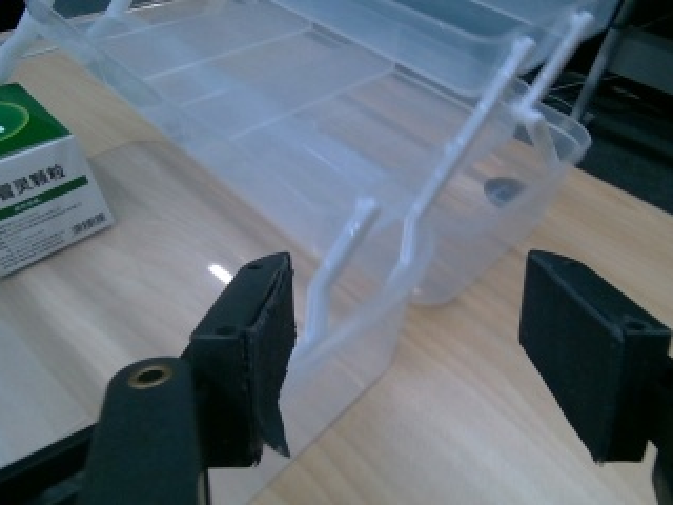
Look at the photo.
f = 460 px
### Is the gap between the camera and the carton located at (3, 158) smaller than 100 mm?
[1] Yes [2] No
2

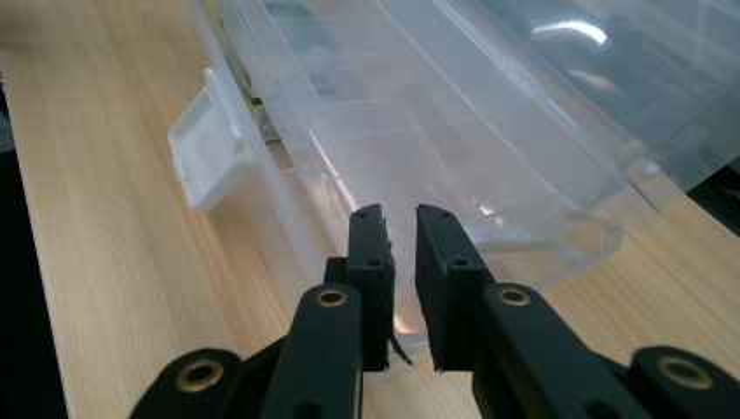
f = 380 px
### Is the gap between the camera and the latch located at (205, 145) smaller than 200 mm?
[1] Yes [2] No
2

